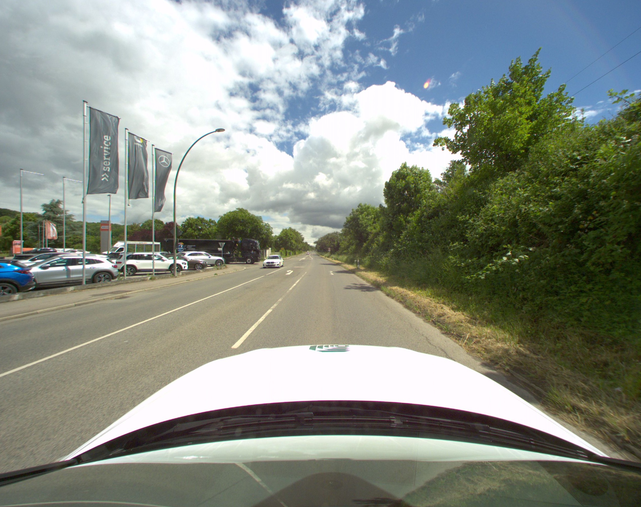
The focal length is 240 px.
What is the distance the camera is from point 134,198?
1527 centimetres

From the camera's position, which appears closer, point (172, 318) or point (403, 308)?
point (172, 318)

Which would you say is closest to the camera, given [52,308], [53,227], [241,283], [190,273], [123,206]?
[52,308]

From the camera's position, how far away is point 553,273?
4.63 metres

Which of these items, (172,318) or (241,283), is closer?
(172,318)

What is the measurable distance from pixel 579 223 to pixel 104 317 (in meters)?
10.7

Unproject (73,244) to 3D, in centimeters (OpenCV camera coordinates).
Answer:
(-5571, -210, 5630)

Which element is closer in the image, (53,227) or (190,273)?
(190,273)

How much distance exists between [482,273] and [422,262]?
4991 millimetres

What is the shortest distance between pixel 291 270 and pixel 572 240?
18671 mm

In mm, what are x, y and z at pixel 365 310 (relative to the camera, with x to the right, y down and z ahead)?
(1198, 1490, 6408)

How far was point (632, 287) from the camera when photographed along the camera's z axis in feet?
11.3

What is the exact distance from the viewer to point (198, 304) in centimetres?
750

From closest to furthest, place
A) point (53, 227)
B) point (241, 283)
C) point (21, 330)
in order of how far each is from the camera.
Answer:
point (21, 330) → point (241, 283) → point (53, 227)

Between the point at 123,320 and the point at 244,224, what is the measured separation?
42555 mm

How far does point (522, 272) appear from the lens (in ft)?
17.7

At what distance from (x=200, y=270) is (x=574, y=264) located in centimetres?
2211

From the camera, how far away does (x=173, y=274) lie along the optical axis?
55.2ft

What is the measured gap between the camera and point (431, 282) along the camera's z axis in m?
9.55

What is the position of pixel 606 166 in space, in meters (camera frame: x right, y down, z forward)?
(4.16, -1.25, 3.43)

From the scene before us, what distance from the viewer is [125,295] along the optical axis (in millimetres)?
10042

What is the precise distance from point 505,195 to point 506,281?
11.3ft

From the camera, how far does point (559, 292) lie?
175 inches
